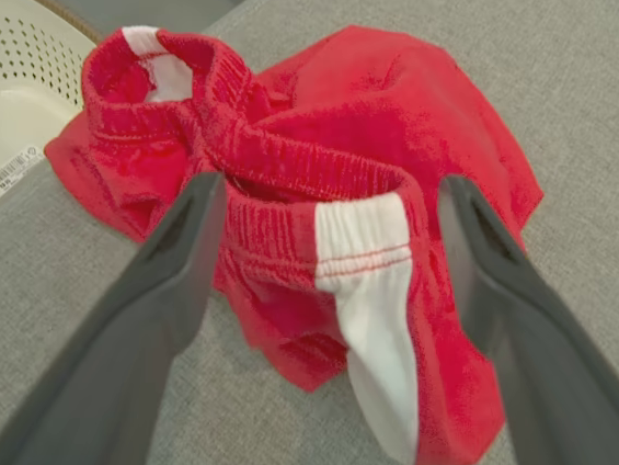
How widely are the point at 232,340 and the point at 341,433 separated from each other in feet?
0.18

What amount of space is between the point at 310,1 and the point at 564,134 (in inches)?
6.41

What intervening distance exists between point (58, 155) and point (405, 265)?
0.551 ft

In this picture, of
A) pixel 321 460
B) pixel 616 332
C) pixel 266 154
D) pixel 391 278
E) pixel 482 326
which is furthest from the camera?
pixel 616 332

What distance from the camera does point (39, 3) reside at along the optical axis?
53.6 centimetres

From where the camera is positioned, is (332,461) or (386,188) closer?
(386,188)

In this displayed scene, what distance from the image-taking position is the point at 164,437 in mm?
208

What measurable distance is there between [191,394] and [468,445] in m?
0.11

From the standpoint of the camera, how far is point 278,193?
6.27 inches

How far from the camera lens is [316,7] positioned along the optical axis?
0.30m

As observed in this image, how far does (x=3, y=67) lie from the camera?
580 mm

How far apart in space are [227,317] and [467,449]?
0.11 meters

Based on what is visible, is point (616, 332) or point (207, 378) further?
point (616, 332)

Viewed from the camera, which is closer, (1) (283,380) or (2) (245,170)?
(2) (245,170)

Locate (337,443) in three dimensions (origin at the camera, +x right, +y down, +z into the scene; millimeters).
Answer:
(11, 79, 213)

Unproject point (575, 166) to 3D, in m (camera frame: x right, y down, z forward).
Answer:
(0.138, -0.034, 0.272)

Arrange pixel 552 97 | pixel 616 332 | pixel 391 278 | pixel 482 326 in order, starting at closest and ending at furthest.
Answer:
pixel 482 326 < pixel 391 278 < pixel 616 332 < pixel 552 97

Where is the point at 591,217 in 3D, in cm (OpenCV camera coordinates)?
(13.8, -0.7, 26.2)

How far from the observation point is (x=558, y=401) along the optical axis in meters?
0.07

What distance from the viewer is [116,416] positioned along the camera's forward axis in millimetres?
67

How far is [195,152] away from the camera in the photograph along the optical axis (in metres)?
0.17

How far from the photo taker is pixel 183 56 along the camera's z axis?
8.22 inches
